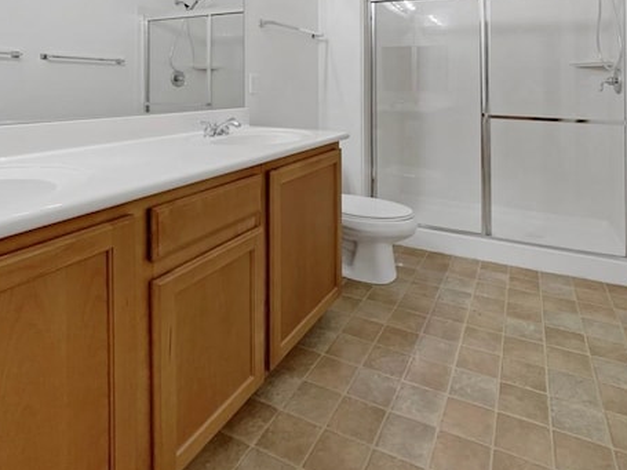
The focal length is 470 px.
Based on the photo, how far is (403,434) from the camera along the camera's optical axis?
1.45 m

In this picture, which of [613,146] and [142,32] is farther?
[613,146]

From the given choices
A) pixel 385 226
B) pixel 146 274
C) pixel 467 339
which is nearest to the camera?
pixel 146 274

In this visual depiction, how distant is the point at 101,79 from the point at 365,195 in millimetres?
1995

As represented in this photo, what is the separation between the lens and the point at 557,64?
2942mm

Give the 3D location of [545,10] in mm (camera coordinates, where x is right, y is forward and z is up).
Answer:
(1483, 2906, 1439)

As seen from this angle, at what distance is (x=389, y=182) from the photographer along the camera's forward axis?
3334mm

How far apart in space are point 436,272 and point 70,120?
2.02 meters

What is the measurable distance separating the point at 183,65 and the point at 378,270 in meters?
1.40

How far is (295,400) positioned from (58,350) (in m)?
0.94

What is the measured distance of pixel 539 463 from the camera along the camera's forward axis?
1.34 meters

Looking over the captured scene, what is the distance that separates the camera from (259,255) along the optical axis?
1418mm

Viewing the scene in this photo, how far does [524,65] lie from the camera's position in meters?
3.04

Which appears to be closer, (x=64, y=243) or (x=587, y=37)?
(x=64, y=243)

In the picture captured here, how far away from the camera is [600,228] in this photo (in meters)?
2.92

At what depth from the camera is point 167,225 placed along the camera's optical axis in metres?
1.02

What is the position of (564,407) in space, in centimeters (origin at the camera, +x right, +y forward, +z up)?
(81, 157, -56)

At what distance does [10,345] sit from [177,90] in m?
1.34

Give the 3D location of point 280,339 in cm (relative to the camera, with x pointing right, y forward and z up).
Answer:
(-11, 159, -34)

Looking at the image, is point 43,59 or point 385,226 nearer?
point 43,59

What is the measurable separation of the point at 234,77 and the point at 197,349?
1429 millimetres

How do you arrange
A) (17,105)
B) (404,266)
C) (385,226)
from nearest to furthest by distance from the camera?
(17,105) < (385,226) < (404,266)

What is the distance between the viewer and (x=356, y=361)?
1.83 meters
